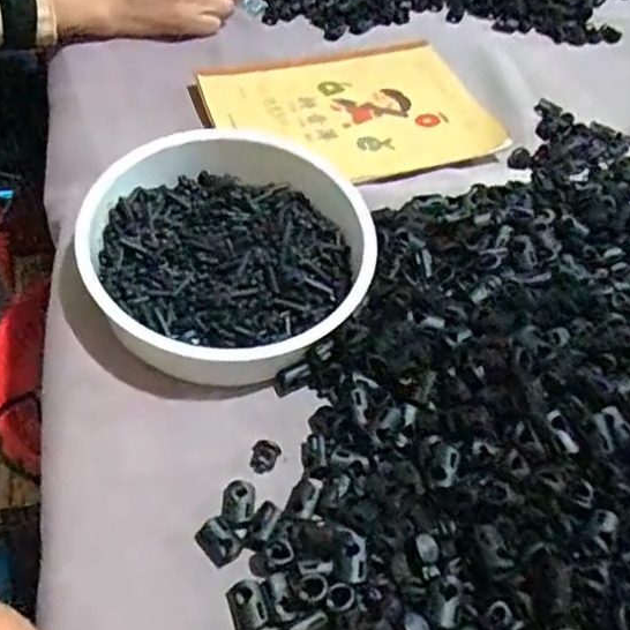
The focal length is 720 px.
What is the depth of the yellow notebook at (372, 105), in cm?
55.0
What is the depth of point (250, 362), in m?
0.40
